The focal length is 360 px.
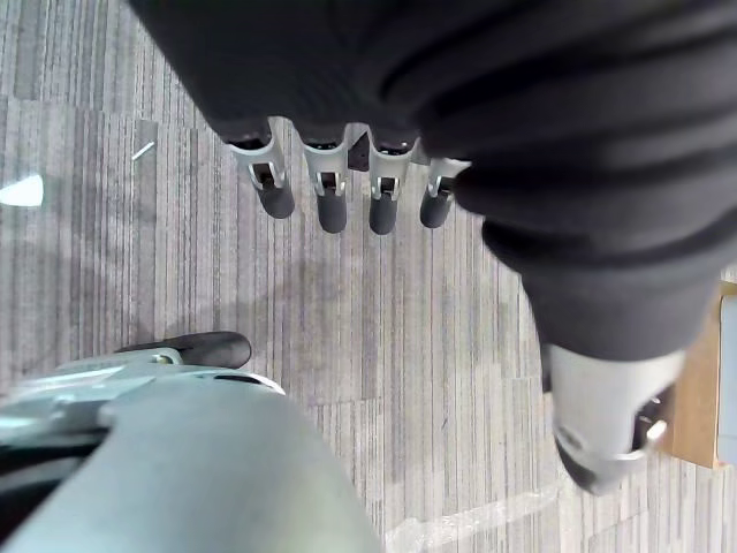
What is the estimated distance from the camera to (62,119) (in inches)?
20.18

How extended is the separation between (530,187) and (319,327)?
0.590 m

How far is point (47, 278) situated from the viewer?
1.654 feet

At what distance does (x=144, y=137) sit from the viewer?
0.540 meters

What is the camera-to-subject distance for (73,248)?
51.8 cm

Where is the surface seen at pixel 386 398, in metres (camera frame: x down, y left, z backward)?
(0.188, -0.021, -0.683)

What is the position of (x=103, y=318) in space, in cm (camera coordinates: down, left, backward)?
(2.8, 39.5, -52.4)

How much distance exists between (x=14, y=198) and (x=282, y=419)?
23.86 inches

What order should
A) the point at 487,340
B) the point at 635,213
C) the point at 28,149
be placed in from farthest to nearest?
1. the point at 487,340
2. the point at 28,149
3. the point at 635,213

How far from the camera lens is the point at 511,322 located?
828mm

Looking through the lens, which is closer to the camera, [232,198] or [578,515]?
[232,198]

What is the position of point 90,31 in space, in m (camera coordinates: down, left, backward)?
(-0.398, 0.423, -0.525)

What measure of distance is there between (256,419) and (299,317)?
19.65 inches

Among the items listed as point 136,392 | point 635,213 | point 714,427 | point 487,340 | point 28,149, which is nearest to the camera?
point 635,213

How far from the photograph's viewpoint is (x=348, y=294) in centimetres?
65.9

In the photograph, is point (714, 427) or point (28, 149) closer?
point (28, 149)

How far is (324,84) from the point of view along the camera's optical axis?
0.233 feet

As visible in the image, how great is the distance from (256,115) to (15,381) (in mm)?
622

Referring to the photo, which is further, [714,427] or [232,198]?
[714,427]

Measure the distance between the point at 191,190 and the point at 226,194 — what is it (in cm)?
4.9

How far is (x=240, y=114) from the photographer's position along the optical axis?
9.0cm

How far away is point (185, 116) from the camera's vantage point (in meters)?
0.561

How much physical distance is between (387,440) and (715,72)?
70.4 centimetres
